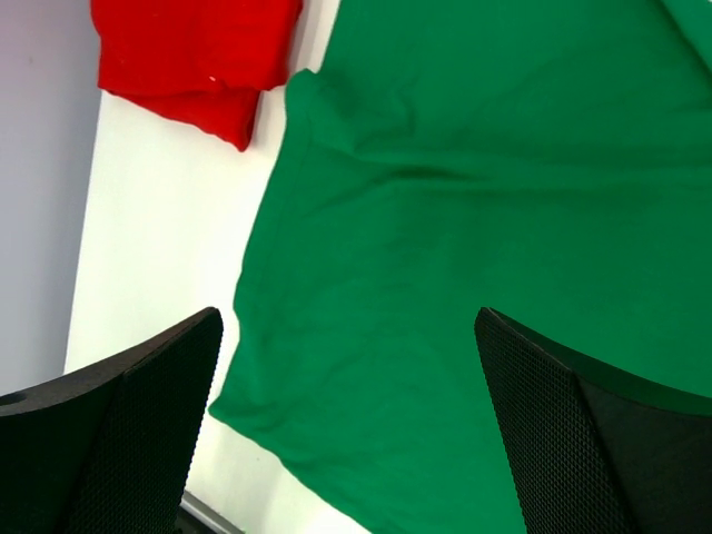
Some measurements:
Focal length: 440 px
Tell me the distance from the camera to pixel (107, 233). Reply in plain English. Answer: The distance between the camera and pixel (107, 233) comes out to 47.4 centimeters.
What's the depth to pixel (356, 464)? Reply in plain English. Answer: In this image, the depth of pixel (356, 464) is roughly 35.9 centimeters.
delta depth pixel (277, 137) vs pixel (546, 35)? Reply in plain English. Answer: The depth offset of pixel (277, 137) relative to pixel (546, 35) is 9.5 centimeters.
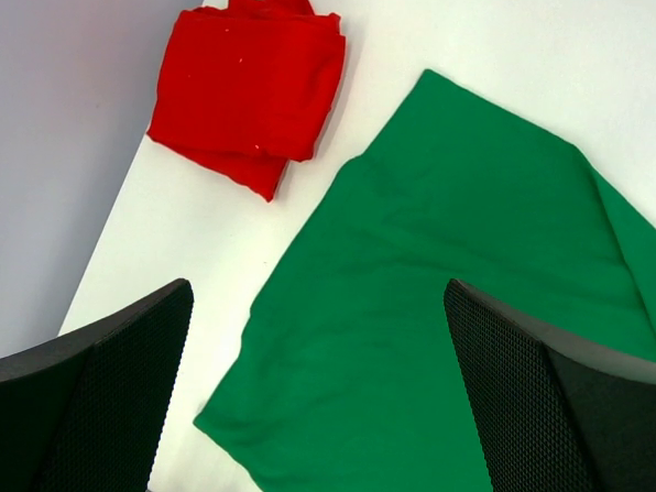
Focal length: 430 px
Tell me the distance from the camera to pixel (356, 83). Reply in plain English. Answer: The distance between the camera and pixel (356, 83) comes out to 47.8 centimeters.
What's the depth to pixel (63, 118)? Reply in plain English. Answer: In this image, the depth of pixel (63, 118) is roughly 48.6 centimeters.
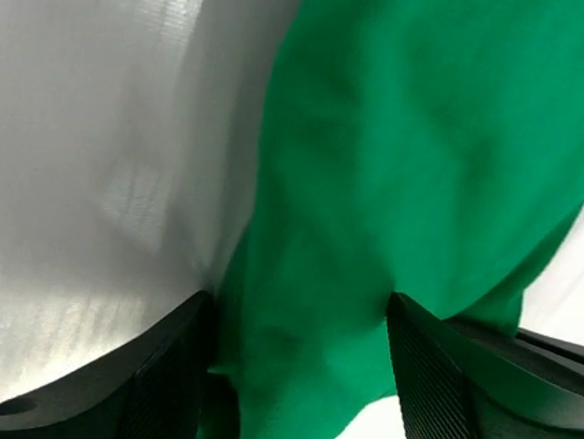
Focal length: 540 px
Tell me the distance from the camera to pixel (573, 172). Reply in plain English. Answer: The distance between the camera and pixel (573, 172) comes out to 18.1 centimeters.
What's the depth to pixel (432, 135)? Reply in plain English. Answer: In this image, the depth of pixel (432, 135) is roughly 13.3 centimeters.
